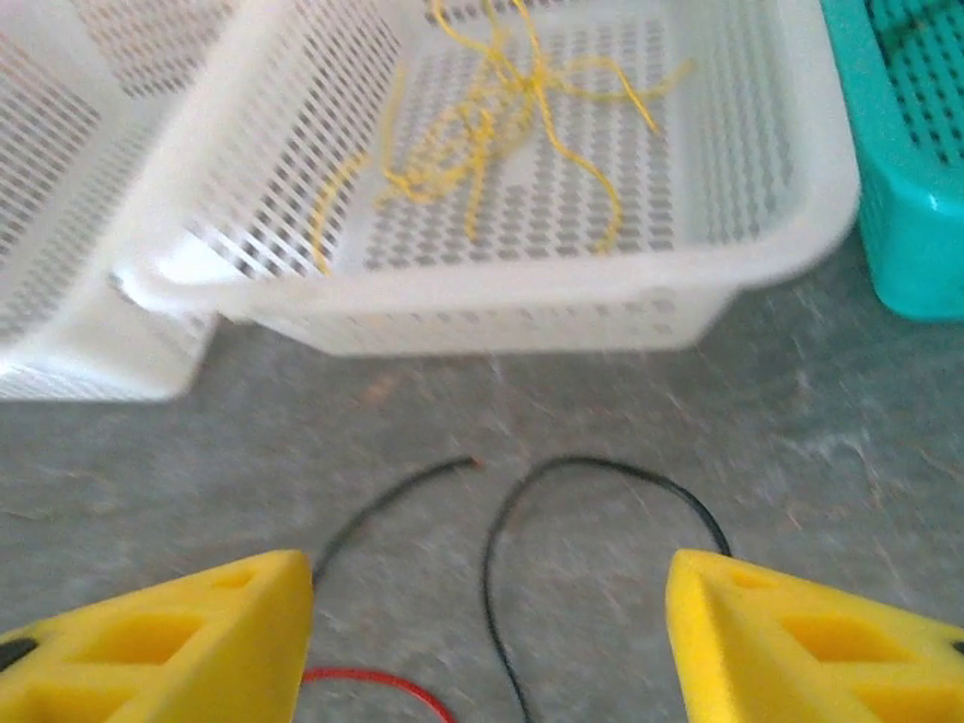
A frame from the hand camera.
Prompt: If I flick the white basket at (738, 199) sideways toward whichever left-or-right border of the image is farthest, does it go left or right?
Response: left

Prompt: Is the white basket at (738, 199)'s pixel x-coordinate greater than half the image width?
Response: yes

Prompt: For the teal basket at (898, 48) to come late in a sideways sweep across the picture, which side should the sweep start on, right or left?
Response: left

